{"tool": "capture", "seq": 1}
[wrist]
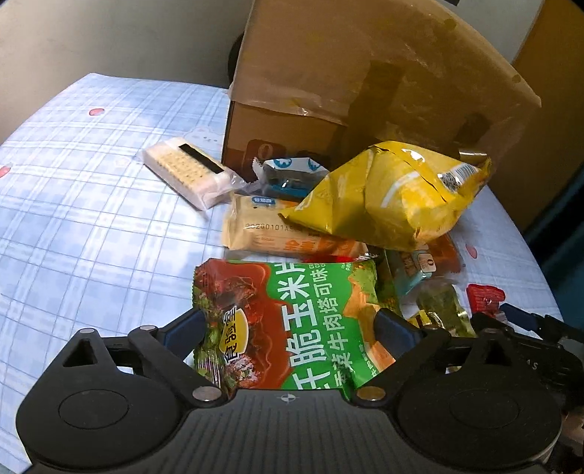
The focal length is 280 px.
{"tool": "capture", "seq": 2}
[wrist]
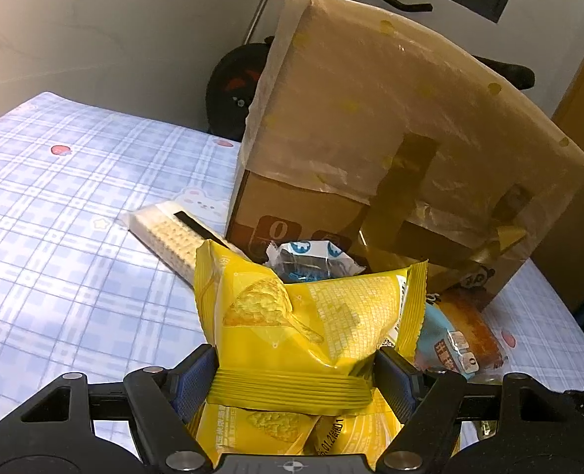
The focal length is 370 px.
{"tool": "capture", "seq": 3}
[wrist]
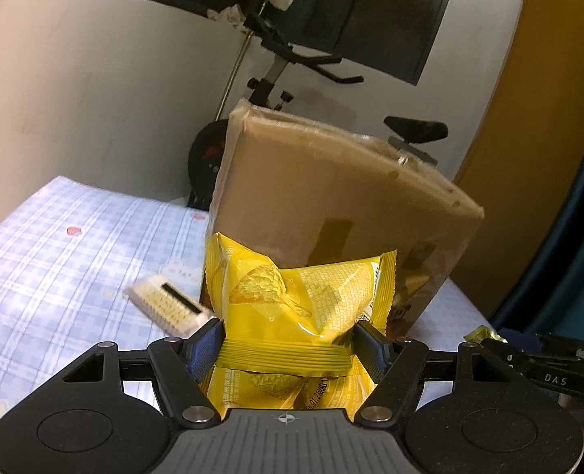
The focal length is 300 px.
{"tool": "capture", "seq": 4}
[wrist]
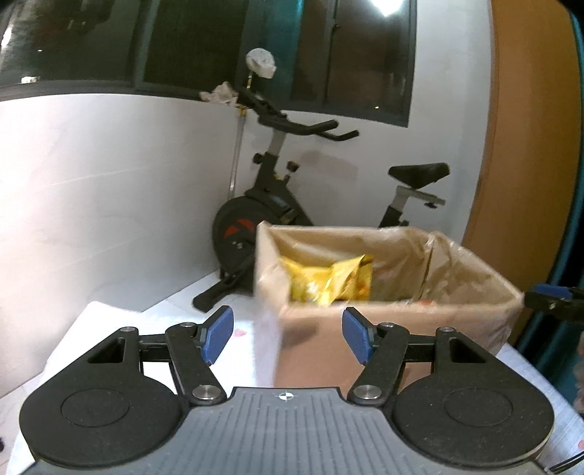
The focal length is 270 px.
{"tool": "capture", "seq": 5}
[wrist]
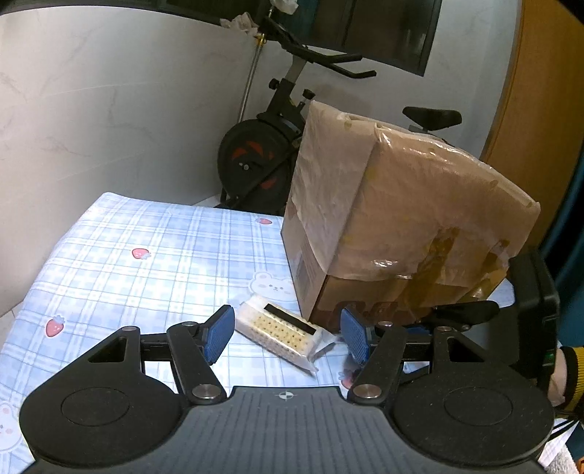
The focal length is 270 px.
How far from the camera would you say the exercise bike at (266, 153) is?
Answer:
approximately 47.8 inches
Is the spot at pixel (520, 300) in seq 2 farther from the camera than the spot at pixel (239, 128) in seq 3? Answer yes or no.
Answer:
yes
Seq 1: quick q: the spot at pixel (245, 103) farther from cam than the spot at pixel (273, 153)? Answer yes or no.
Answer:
no
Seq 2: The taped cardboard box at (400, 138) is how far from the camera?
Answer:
approximately 10.0 inches
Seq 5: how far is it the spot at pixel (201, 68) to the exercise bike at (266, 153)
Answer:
approximately 20.7 inches
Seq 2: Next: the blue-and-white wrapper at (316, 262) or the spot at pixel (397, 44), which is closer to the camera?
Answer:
the spot at pixel (397, 44)
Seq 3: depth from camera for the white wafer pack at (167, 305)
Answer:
approximately 11.9 inches
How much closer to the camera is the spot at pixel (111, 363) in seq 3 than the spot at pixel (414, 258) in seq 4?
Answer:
13.3 inches
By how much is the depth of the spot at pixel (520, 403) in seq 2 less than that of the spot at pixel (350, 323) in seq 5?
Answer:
1.8 inches
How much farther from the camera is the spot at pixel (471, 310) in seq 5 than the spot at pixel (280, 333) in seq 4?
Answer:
1.8 inches
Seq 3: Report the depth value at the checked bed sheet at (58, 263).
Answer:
approximately 12.1 inches
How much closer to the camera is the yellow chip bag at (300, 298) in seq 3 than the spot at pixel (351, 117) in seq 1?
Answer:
3.2 inches
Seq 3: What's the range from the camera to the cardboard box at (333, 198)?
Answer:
approximately 10.9 inches
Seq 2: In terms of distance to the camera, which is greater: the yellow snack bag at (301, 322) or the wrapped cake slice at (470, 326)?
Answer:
the wrapped cake slice
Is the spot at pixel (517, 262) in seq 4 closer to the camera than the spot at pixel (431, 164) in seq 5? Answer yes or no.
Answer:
no
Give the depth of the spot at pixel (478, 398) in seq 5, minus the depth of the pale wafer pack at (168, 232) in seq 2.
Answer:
-9.5 inches
